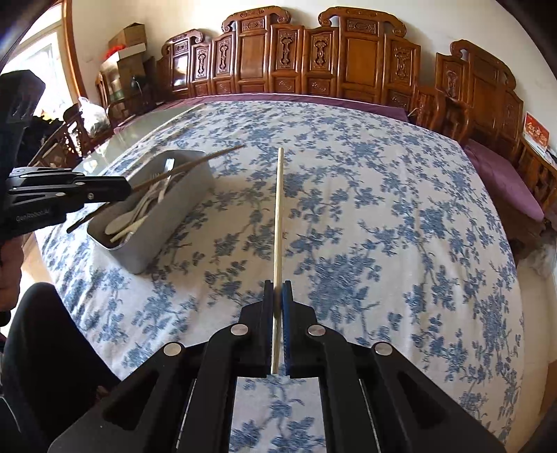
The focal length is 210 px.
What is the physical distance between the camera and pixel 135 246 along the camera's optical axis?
212mm

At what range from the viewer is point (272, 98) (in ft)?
3.49

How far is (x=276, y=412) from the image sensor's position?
136mm

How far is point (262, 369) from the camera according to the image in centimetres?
6.6

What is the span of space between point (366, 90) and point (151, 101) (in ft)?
5.78

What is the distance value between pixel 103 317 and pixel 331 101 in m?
1.24

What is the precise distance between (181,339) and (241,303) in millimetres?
74

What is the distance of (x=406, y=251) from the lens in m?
0.23

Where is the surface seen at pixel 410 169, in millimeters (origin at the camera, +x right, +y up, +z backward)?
(258, 127, -344)

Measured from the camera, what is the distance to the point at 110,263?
24.7 centimetres

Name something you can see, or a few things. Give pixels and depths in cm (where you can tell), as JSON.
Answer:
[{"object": "grey utensil bin", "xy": [181, 212], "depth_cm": 27.8}, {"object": "pale chopstick", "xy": [279, 215]}]

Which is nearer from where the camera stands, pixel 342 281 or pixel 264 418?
pixel 264 418

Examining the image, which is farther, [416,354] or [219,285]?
[219,285]

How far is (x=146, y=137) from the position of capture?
0.56m

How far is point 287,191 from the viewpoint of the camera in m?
0.31

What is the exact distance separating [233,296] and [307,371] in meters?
0.16

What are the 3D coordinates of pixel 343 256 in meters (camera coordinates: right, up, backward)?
(0.076, -0.024, -0.235)

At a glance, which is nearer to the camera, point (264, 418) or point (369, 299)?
point (264, 418)
